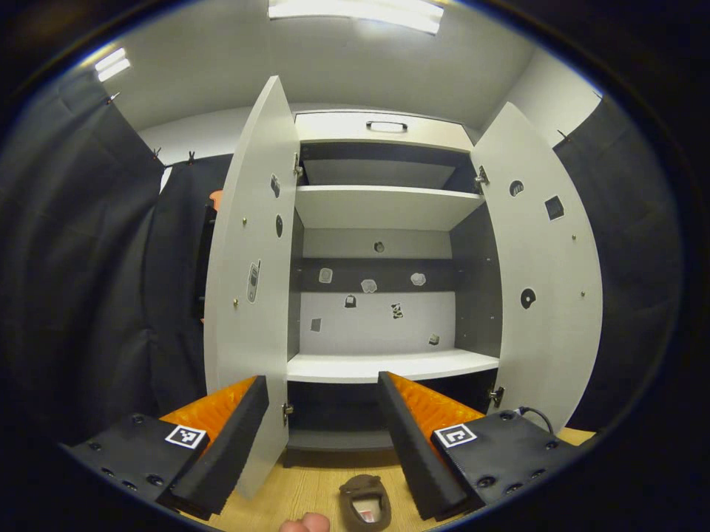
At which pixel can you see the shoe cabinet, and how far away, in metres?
[382, 206], 0.663 metres

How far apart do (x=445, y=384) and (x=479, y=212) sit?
64.2 centimetres

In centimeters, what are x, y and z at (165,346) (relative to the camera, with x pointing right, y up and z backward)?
(-88.7, -44.4, -79.6)

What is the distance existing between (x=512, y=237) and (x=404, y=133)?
0.461 metres

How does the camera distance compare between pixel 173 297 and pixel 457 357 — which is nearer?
pixel 457 357

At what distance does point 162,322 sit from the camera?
2.671 feet

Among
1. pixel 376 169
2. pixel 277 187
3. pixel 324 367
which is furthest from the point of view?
pixel 376 169

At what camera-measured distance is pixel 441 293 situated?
812 mm

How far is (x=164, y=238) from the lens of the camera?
899 mm

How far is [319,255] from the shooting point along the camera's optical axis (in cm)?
80.3

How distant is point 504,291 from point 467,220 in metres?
0.314

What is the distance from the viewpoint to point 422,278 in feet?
2.684

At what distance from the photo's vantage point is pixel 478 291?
641 mm

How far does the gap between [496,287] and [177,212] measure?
1436 millimetres

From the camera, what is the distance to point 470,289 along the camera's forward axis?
0.693 metres

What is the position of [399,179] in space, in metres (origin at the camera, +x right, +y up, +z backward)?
(0.173, 0.361, -0.811)

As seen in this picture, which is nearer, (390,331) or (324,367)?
(324,367)

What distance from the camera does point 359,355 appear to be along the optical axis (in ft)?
2.389
